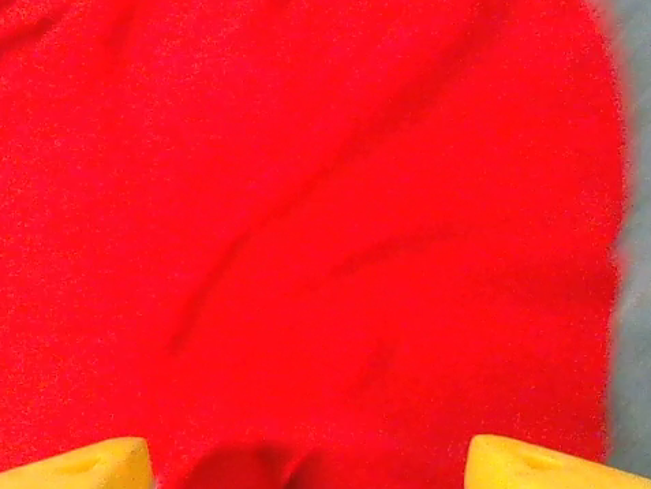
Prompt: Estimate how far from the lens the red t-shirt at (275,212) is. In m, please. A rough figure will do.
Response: About 0.22 meters.

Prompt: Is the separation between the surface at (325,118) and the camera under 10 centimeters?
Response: no

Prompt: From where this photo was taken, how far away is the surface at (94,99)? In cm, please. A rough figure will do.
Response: Maybe 29 centimeters.

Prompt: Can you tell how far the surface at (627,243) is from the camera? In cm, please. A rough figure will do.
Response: Around 16 centimeters.

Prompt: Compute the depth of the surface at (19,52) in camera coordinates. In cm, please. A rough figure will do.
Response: Its depth is about 32 centimeters.

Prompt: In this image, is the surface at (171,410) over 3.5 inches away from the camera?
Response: yes

